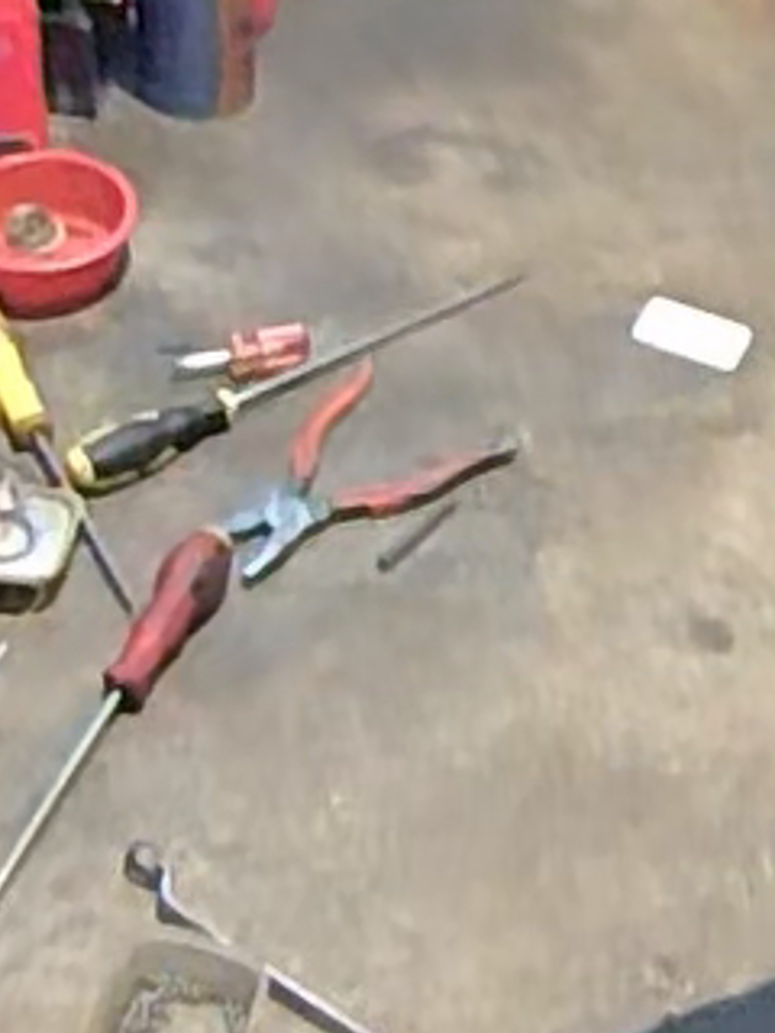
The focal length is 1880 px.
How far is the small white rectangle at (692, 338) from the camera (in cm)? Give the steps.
Opposite edges: (637, 314), (747, 353)
Actual size across the line of sight ≈ 7.7 cm
Apparent size = √((747 − 637)² + (353 − 314)²) = 117 px
Distance from the camera = focal length × actual size / apparent size = 1880 × 7.7 / 117 = 123.7 cm
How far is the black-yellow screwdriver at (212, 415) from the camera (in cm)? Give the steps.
Opposite edges: (71, 467), (526, 277)
Actual size across the line of sight ≈ 30.5 cm
Apparent size = √((526 − 71)² + (467 − 277)²) = 493 px
Distance from the camera = focal length × actual size / apparent size = 1880 × 30.5 / 493 = 116.3 cm
